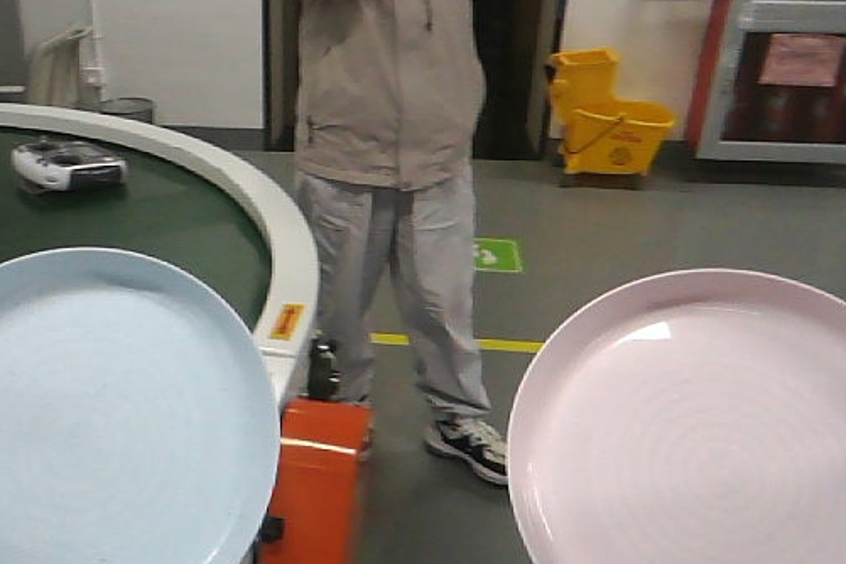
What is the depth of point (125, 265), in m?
0.411
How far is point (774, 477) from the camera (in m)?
0.362
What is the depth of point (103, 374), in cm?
40.2
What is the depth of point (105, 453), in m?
0.388
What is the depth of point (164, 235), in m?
1.289
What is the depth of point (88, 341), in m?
0.406
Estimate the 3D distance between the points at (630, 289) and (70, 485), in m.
0.281
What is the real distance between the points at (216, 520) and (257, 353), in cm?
7.9
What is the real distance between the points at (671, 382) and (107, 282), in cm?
27.9
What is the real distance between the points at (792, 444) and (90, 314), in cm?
33.1
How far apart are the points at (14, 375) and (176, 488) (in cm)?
9.5
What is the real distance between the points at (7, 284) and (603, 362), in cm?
29.4
